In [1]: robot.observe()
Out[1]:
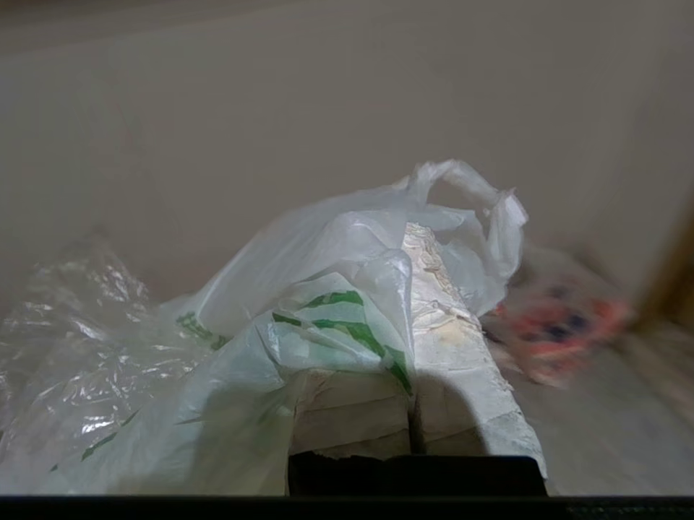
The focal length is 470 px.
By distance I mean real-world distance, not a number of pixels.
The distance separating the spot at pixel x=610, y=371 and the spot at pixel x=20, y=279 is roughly 123.8 cm.
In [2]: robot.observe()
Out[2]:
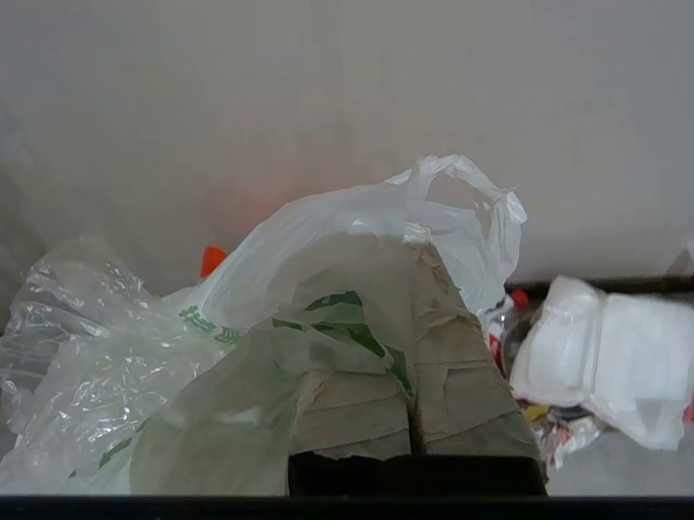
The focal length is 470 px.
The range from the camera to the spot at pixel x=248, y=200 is 64.9 cm.
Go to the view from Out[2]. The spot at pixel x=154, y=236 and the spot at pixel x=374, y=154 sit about 36.7 cm from each other.
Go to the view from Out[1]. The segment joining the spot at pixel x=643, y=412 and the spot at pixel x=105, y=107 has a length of 120.6 cm.
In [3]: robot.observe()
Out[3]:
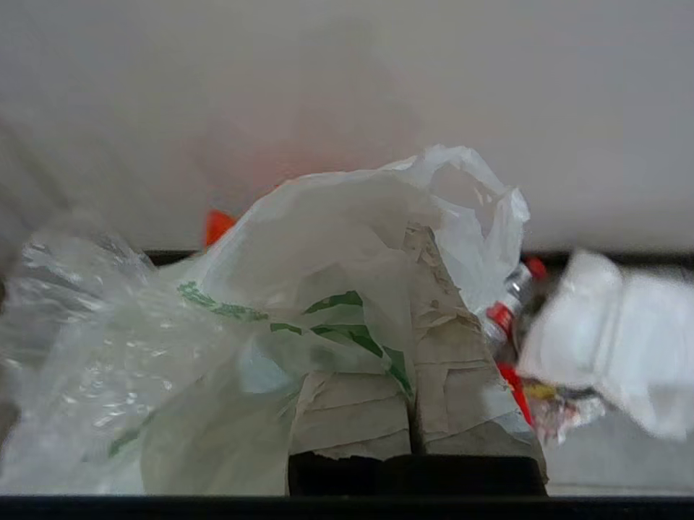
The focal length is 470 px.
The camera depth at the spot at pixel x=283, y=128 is 54.2 cm.
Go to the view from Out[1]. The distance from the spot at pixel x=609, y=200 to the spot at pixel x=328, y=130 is 71.1 cm.
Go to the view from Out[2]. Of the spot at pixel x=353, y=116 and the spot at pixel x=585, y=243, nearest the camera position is the spot at pixel x=353, y=116.
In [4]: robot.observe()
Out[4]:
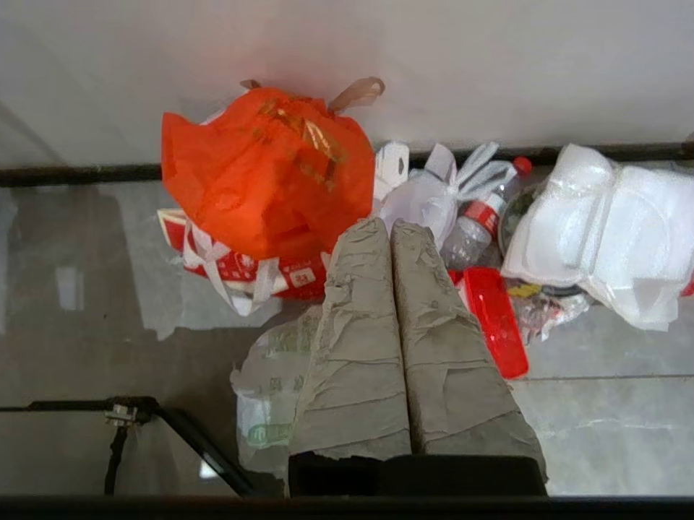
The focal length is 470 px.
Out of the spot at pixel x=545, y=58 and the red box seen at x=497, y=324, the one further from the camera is the red box seen at x=497, y=324.
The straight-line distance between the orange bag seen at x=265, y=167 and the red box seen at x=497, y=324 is 40.1 cm.
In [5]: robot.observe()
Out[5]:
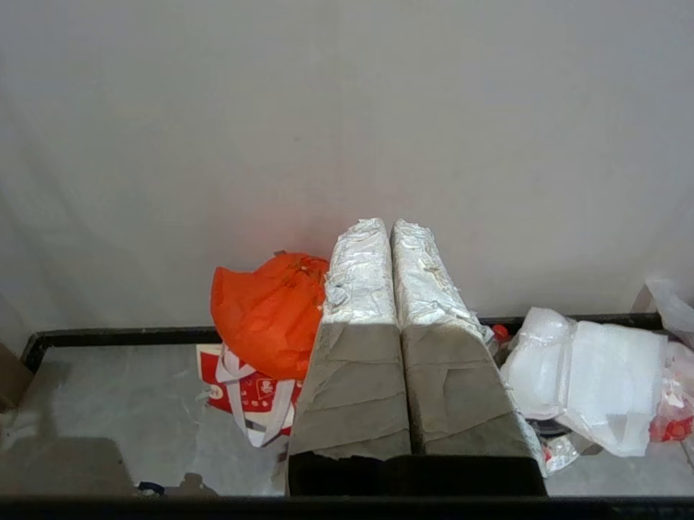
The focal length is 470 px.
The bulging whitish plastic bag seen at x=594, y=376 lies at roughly 72.6 cm from the camera.
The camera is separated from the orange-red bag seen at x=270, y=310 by 64.5 cm.
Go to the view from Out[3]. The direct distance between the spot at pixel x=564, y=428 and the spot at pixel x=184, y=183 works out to 67.1 cm.
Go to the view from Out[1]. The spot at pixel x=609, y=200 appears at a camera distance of 106.4 cm.
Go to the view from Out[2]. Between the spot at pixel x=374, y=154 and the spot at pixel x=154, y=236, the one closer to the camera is the spot at pixel x=374, y=154.
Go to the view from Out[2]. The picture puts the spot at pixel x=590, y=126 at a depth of 54.7 cm.
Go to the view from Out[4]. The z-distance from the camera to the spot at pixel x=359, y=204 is 55.4 cm.
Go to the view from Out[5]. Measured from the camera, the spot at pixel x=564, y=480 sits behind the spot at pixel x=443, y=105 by 16.1 cm.
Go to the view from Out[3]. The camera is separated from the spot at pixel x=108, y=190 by 67.3 cm.
